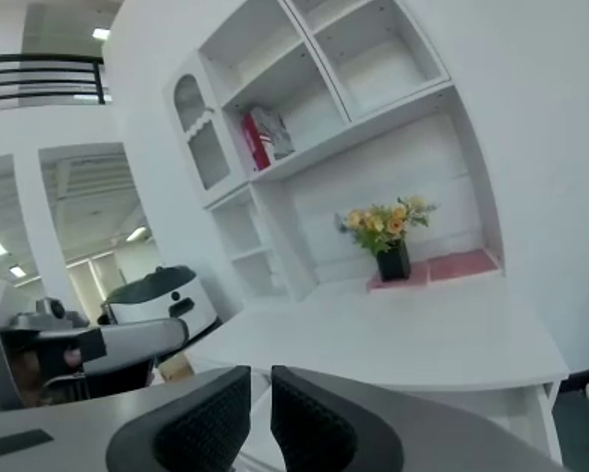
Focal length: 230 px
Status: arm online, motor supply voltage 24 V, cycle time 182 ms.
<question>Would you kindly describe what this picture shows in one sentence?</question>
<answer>A tilted view past a dark gripper shows a white desk with shelves above it, a black pot of yellow and orange flowers, a few red items, and a white and dark green appliance to the left.</answer>
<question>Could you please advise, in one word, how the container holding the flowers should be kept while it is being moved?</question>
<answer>Upright</answer>
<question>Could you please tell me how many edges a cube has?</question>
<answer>12 edges</answer>
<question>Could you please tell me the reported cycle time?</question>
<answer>182 ms</answer>
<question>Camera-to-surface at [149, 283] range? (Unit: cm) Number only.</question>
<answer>106.6</answer>
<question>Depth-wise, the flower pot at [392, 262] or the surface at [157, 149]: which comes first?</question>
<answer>flower pot at [392, 262]</answer>
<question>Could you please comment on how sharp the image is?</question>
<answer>The image is somewhat soft, with little fine detail visible.</answer>
